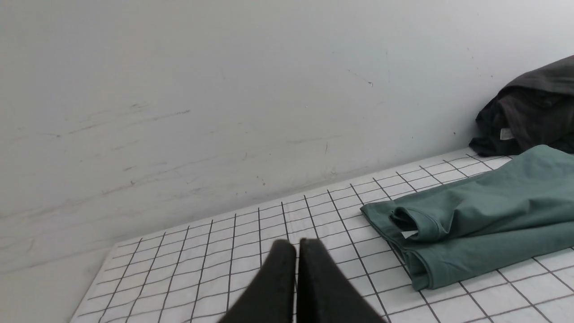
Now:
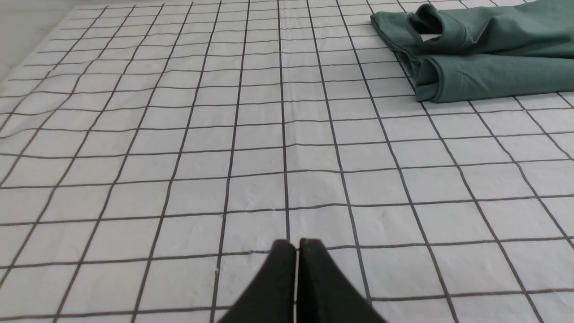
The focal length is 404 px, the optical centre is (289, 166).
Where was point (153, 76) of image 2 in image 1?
[187, 305]
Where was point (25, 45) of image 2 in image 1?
[76, 293]
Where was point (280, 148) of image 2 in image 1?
out of view
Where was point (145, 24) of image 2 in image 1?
[175, 250]
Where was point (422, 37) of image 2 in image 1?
[404, 234]
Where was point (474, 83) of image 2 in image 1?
[457, 269]
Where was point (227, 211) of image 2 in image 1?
out of view
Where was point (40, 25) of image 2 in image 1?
[87, 270]
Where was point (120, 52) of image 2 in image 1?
[158, 285]
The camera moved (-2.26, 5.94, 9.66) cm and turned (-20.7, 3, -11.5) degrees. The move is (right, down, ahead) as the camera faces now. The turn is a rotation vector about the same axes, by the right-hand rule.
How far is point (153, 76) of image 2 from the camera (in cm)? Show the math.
In image 1: (187, 305)
Lens distortion: small
Corrected for the turn = (187, 305) rotated by (20.7, -3, 11.5) degrees = (159, 132)
Shift in y = 132 − 76 = 56 px
Pixels from centre = 132 − 166 = -34 px
Depth = (focal length × move down − pixels from centre × move ahead) ÷ shift = (404 × 5.94 − (-34) × 9.66) ÷ 56 = (2399.76 − (-328.44)) ÷ 56 = 2728.2 ÷ 56 = 48.7 cm
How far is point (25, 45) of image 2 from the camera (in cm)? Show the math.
In image 1: (76, 293)
Lens distortion: small
Corrected for the turn = (76, 293) rotated by (20.7, -3, 11.5) degrees = (48, 99)
Shift in y = 99 − 45 = 54 px
Pixels from centre = 99 − 166 = -67 px
Depth = (focal length × move down − pixels from centre × move ahead) ÷ shift = (404 × 5.94 − (-67) × 9.66) ÷ 54 = (2399.76 − (-647.22)) ÷ 54 = 3046.98 ÷ 54 = 56.4 cm
